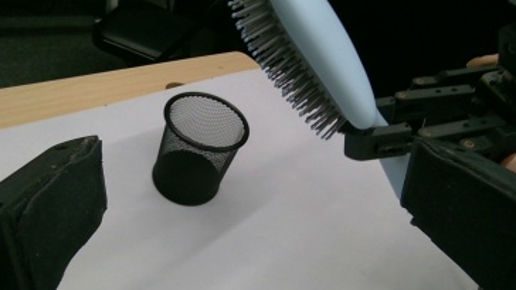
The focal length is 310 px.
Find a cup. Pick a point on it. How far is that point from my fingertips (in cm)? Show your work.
Where the fingertips would meet: pixel (260, 152), depth ≈ 11.2 cm
Cup: pixel (206, 132), depth ≈ 37.7 cm
Ahead = object depth - fingertip depth = 37.7 - 11.2 = 26.5 cm
Right of the fingertips ≈ -4.3 cm
Down from the fingertips ≈ -2.0 cm
Total distance = √(ahead² + right² + down²) = √(26.5² + (-4.3)² + (-2.0)²) = 26.9 cm
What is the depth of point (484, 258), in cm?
6.9
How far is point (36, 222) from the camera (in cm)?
6.1
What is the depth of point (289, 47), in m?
0.15
